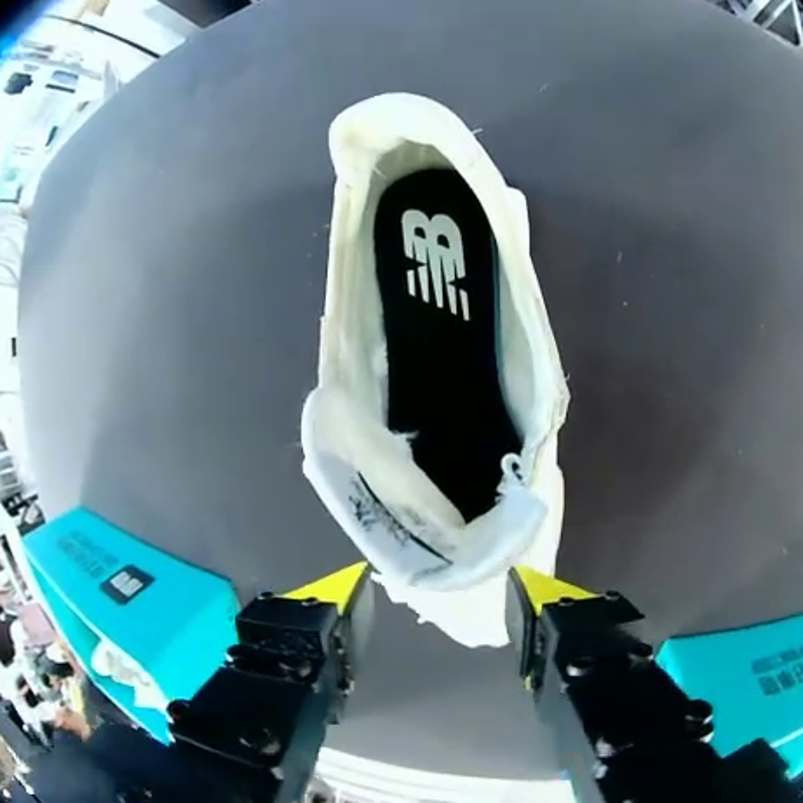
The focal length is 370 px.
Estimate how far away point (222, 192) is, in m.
0.211
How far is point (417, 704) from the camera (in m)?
0.301
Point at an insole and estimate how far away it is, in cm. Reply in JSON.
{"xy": [434, 239], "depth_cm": 16.2}
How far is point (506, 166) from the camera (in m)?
0.182
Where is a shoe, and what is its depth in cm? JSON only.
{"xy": [438, 401], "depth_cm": 18.5}
